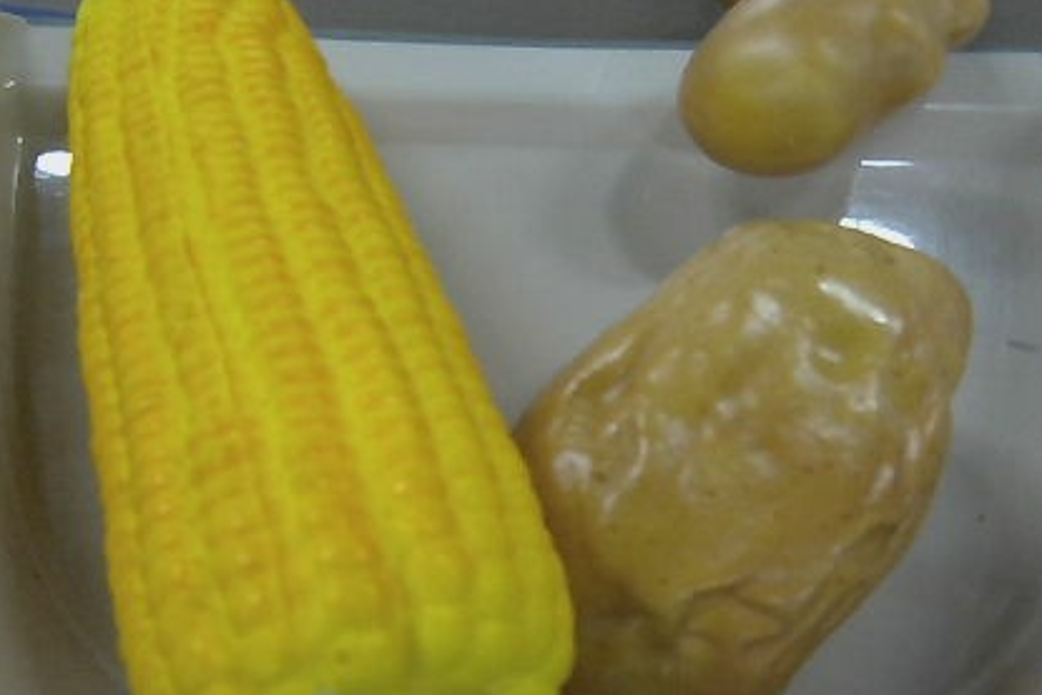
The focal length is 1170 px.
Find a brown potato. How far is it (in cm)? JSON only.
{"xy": [739, 455], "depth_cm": 16.1}
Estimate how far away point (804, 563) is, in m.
0.159
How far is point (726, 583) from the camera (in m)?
0.157
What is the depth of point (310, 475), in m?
0.137
